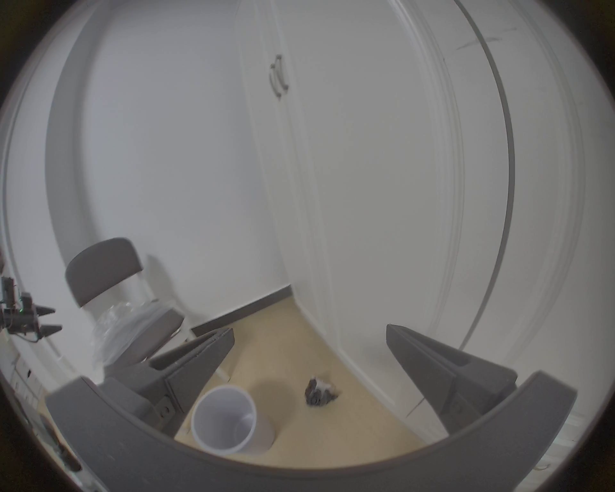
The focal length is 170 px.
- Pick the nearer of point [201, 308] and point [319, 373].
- Comparing point [201, 308] with point [319, 373], the nearer to the camera is point [319, 373].
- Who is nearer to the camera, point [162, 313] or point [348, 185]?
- Between point [348, 185] and point [162, 313], the nearer to the camera turns out to be point [348, 185].
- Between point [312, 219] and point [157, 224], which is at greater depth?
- Looking at point [312, 219] and point [157, 224], the one further back is point [157, 224].
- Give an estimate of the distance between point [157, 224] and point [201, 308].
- distance from point [157, 224] to point [201, 308] is roughly 56.8 centimetres
